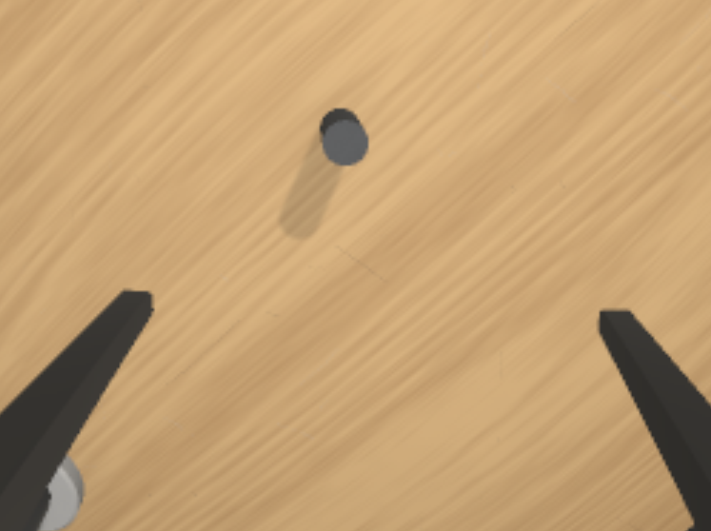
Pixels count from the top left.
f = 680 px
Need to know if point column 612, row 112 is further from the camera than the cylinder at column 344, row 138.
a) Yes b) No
a)
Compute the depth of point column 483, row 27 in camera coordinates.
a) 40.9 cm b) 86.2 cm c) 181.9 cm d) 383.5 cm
a)
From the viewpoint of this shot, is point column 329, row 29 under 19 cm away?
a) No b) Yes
a)
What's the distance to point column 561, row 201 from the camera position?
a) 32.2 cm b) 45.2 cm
b)
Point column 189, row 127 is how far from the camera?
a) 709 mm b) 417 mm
b)
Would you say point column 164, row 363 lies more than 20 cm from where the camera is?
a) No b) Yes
b)
